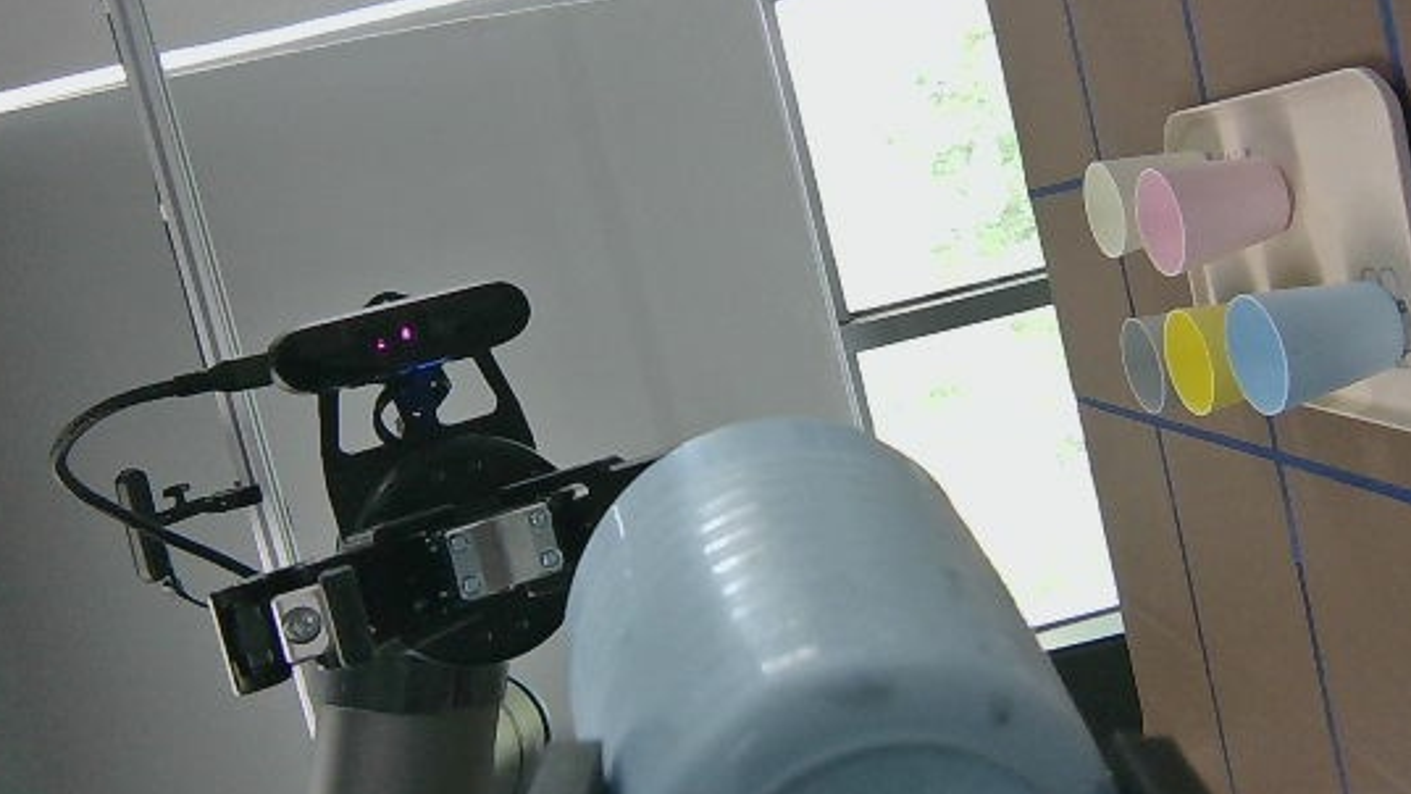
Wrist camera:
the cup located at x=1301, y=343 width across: 2.5 in
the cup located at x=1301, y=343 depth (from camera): 28.1 in
